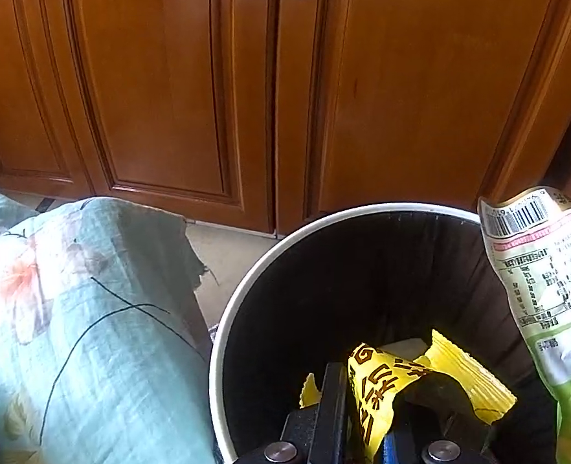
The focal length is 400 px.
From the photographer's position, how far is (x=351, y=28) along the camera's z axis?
0.502m

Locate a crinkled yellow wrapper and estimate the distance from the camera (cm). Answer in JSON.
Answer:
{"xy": [375, 386], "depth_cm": 9.7}

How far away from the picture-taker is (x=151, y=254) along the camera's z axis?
28.3 cm

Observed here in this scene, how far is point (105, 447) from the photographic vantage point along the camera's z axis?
5.70 inches

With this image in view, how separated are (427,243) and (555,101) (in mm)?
461

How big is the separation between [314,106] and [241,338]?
503 mm

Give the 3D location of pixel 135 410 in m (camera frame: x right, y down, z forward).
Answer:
(-0.071, 0.077, 0.161)

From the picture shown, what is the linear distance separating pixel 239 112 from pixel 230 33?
13.8 cm

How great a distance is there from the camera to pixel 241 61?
57.5 cm

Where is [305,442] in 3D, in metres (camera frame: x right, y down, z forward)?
(0.003, 0.048, 0.084)

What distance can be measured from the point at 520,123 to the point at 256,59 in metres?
0.413

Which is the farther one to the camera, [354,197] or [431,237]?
[354,197]

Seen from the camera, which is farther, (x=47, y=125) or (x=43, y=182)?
(x=43, y=182)

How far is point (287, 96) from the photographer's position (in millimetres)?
601

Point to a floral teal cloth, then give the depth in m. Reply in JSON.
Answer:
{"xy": [98, 322], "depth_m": 0.197}

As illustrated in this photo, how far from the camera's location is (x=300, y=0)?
48.7 cm

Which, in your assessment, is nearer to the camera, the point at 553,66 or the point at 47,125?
the point at 553,66

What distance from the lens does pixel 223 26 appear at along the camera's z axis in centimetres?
54.2

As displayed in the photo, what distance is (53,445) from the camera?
144 millimetres
